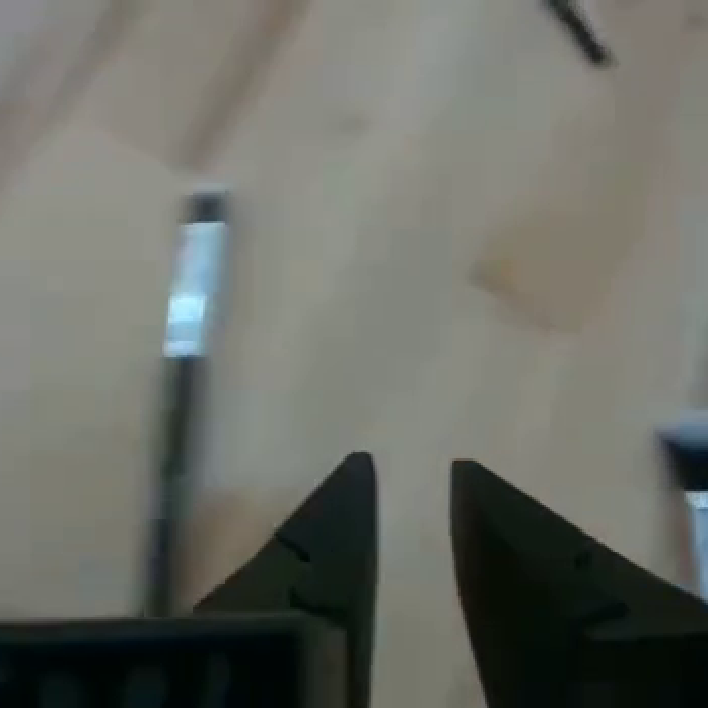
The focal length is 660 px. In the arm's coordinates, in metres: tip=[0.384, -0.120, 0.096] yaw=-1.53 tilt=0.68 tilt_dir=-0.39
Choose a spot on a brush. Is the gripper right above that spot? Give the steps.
Brush: pixel (700, 435)
Spot straight below the gripper: (303, 511)
Error right in the image ≈ 0.138 m
Error up in the image ≈ 0.026 m
Image right, in the arm's axes = (cos(yaw), sin(yaw)) = (cos(-1.53), sin(-1.53)) = (0.041, -0.999)
Image up, in the arm's axes = (-sin(yaw), cos(yaw)) = (0.999, 0.041)
Move = error right · image right + error up · image up = 0.138 · (0.041, -0.999) + 0.026 · (0.999, 0.041) = (0.032, -0.137) m
Target = tip + move = (0.384, -0.120) + (0.032, -0.137) = (0.416, -0.257) m
Distance to move = √(0.032² + (-0.137)²) = 0.141 m
Lined up (within 0.02 m)? 0.141 ≥ 0.02, so no
